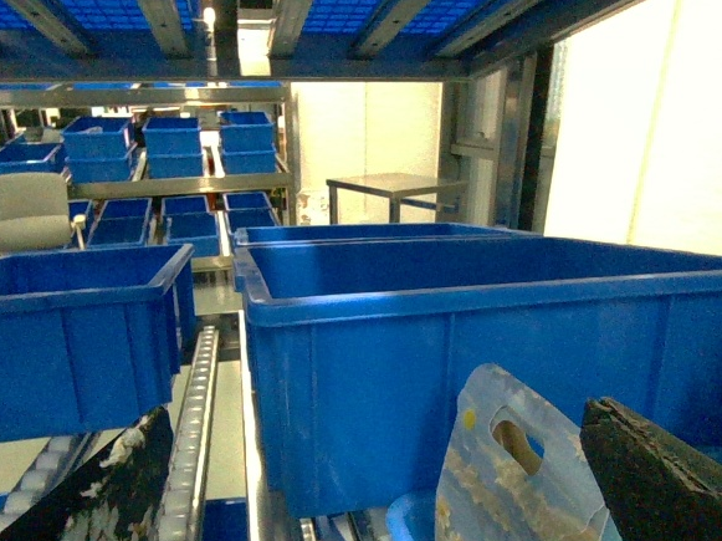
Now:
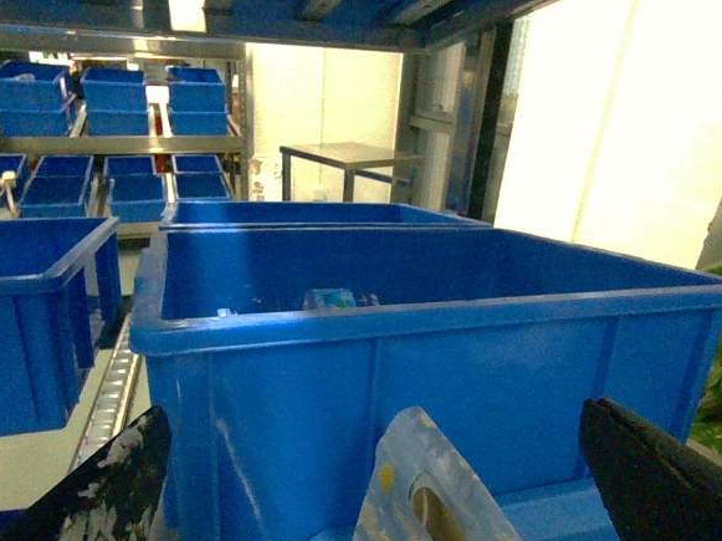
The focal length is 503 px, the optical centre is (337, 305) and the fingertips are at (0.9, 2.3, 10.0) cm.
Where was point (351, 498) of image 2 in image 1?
[427, 463]
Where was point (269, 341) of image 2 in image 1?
[361, 314]
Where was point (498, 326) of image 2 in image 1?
[558, 303]
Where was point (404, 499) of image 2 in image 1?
[486, 433]
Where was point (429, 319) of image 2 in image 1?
[495, 296]
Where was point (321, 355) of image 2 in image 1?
[403, 328]
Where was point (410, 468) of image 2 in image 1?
[489, 407]
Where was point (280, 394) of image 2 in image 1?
[370, 362]
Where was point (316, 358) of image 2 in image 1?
[400, 331]
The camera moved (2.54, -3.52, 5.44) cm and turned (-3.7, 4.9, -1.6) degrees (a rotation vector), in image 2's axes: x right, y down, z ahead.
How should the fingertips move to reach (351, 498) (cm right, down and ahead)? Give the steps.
Same point in image 1: (427, 463)
Lens distortion: small
Corrected for the turn = (427, 463) rotated by (3.7, -4.9, 1.6) degrees = (378, 428)
Disparity in y = 428 - 498 = -70 px
Pixels from centre = 428 - 305 = 123 px
Depth = (focal length · move down - pixels from centre · move ahead) / disparity = (503 · (-3.52) - 123 · 5.44) / (-70) = (-1770.56 - 669.12) / (-70) = -2439.68 / (-70) = 34.9 cm
Right of the camera = (x - centre x) · depth / focal length = (351 - 337) · 34.9 / 503 = 1.0 cm
Down from the camera = (y - centre y) · depth / focal length = (498 - 305) · 34.9 / 503 = 13.4 cm
From the fingertips = (right, down, depth) - fingertips = (1.0, 13.4, 34.9) - (0.9, 2.3, 10.0) = (0.1, 11.1, 24.9) cm
Between the fingers? no
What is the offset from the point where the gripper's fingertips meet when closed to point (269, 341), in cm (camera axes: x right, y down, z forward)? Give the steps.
Same point in image 1: (361, 314)
Lens distortion: small
Corrected for the turn = (361, 314) rotated by (3.7, -4.9, 1.6) degrees = (318, 282)
Disparity in y = 282 - 341 = -59 px
Pixels from centre = 282 - 305 = -23 px
Depth = (focal length · move down - pixels from centre · move ahead) / disparity = (503 · (-3.52) - (-23) · 5.44) / (-59) = (-1770.56 - (-125.12)) / (-59) = -1645.44 / (-59) = 27.9 cm
Right of the camera = (x - centre x) · depth / focal length = (269 - 337) · 27.9 / 503 = -3.8 cm
Down from the camera = (y - centre y) · depth / focal length = (341 - 305) · 27.9 / 503 = 2.0 cm
From the fingertips = (right, down, depth) - fingertips = (-3.8, 2.0, 27.9) - (0.9, 2.3, 10.0) = (-4.7, -0.3, 17.9) cm
Between the fingers? no
